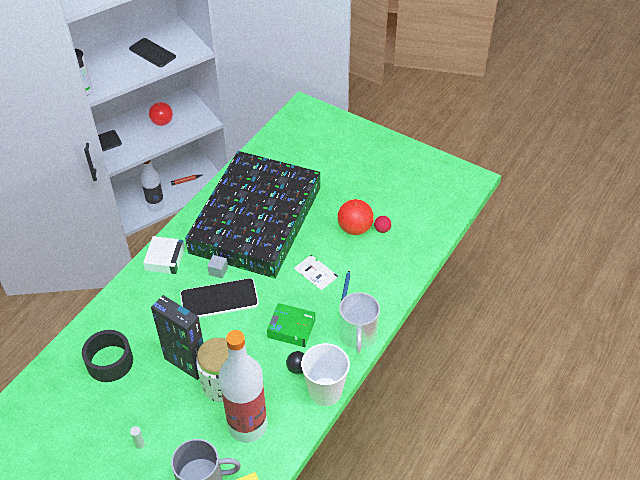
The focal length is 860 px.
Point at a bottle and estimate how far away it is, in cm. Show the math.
Position in the image: (242, 391)
Edge pixels: (221, 389), (262, 383)
Apparent size = √((262 - 221)² + (389 - 383)²) = 41 px
Actual size ≈ 7.1 cm
Depth = focal length · actual size / apparent size = 860 · 7.1 / 41 = 148.9 cm
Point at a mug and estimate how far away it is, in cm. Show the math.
Position in the image: (200, 462)
Edge pixels: (171, 459), (235, 459)
Apparent size = 235 - 171 = 64 px
Actual size ≈ 11.5 cm
Depth = focal length · actual size / apparent size = 860 · 11.5 / 64 = 154.5 cm
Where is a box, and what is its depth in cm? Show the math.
Position in the image: (164, 255)
Edge pixels: (161, 272), (166, 238)
Apparent size = √((166 - 161)² + (272 - 238)²) = 34 px
Actual size ≈ 8.0 cm
Depth = focal length · actual size / apparent size = 860 · 8.0 / 34 = 202.4 cm
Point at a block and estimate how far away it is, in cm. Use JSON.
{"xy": [217, 266], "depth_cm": 186.1}
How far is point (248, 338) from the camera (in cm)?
178.0
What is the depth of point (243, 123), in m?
2.770
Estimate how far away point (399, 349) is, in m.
2.594
